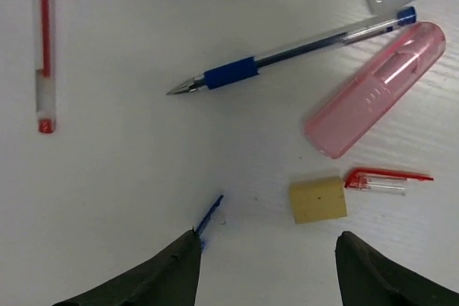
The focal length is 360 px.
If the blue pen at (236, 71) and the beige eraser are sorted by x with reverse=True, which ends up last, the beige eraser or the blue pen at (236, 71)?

the blue pen

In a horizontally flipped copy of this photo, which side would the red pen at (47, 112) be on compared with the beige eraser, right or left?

right

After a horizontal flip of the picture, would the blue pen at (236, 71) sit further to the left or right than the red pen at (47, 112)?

left

